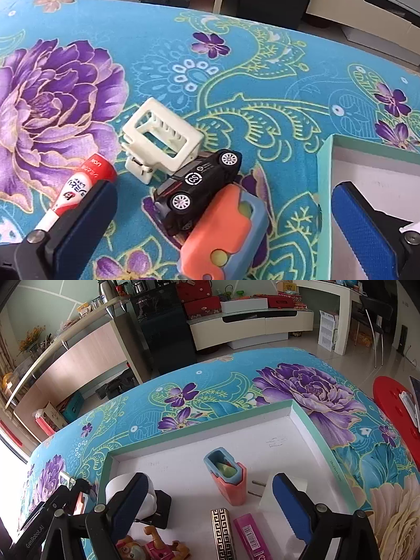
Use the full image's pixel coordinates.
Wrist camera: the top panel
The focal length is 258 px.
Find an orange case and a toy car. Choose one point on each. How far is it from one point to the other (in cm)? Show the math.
Orange case: pixel (221, 243), depth: about 13.8 cm
Toy car: pixel (200, 189), depth: about 14.9 cm
Difference across the image: about 3.4 cm
Depth difference = 14.9 - 13.8 = 1.1 cm
Total distance = sqrt(difference across the image^2 + depth difference^2) = sqrt(3.4^2 + 1.1^2) = 3.6 cm
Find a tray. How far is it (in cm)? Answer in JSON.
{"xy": [322, 213], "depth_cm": 16.1}
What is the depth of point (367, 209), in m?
0.083
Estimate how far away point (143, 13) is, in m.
0.316
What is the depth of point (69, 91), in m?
0.212
